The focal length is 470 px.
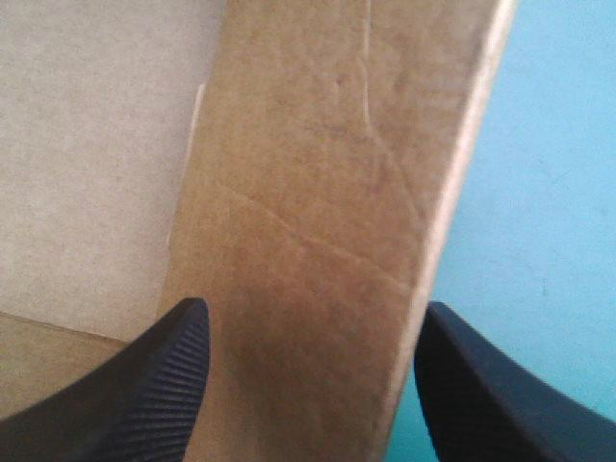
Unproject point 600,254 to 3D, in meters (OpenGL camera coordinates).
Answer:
(0.113, -0.018, -0.186)

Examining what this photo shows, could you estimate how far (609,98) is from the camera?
176 millimetres

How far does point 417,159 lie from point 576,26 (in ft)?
0.422

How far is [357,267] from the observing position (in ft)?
0.314

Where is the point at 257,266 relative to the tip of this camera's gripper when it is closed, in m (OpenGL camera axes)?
(-0.015, 0.017, -0.006)

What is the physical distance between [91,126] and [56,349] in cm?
9.5

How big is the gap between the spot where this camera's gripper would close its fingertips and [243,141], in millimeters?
60

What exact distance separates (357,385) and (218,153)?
93mm

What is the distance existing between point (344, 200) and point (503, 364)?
1.71 inches

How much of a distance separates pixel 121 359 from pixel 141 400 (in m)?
0.013

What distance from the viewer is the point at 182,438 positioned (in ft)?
0.336

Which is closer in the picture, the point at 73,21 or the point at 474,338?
the point at 474,338

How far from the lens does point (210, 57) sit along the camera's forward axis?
18.3cm

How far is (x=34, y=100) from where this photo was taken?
0.624 feet

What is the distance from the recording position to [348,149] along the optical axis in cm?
10.1

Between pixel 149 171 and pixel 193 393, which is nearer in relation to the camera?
pixel 193 393

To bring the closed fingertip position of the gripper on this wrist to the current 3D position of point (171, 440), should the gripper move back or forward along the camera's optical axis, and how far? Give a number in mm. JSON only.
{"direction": "back", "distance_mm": 26}

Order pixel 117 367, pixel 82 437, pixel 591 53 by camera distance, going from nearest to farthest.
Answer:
pixel 82 437
pixel 117 367
pixel 591 53

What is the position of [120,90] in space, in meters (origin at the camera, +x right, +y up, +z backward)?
(-0.073, 0.046, -0.188)

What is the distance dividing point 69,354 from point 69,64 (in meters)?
0.118

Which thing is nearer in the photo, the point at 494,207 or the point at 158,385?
the point at 158,385

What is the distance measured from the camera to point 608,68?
0.174 meters

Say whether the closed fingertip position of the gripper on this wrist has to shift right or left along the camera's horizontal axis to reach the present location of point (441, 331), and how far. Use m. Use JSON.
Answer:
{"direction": "right", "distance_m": 0.027}

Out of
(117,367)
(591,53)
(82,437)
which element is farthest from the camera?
(591,53)

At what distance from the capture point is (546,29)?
173 millimetres

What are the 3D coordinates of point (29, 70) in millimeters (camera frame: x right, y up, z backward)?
(-109, 54, -189)

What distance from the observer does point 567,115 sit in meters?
0.178
